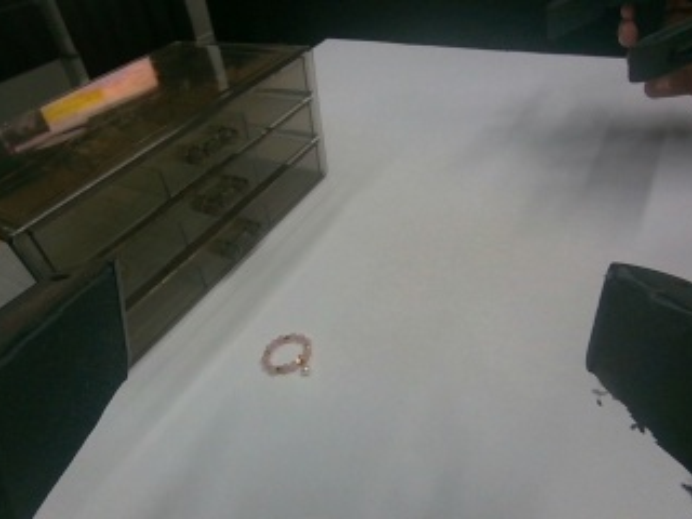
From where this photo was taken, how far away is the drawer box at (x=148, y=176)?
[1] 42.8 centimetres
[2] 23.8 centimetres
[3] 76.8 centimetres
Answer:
2
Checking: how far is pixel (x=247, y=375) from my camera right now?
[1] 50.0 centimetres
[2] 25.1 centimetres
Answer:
2
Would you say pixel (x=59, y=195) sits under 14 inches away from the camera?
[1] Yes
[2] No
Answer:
1
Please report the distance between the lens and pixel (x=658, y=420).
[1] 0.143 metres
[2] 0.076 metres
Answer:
2
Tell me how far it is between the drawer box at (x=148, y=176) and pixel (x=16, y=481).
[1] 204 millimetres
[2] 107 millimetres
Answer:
1
